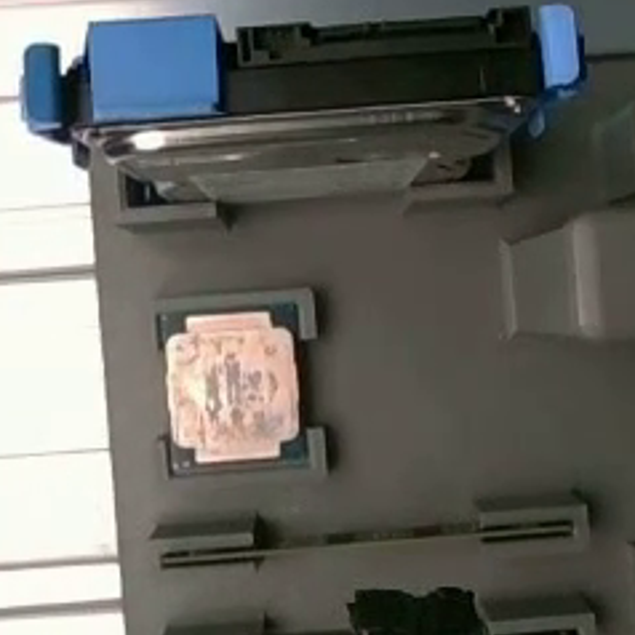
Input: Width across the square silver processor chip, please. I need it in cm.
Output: 4.2 centimetres
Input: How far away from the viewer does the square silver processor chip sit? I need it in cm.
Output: 34.9 centimetres
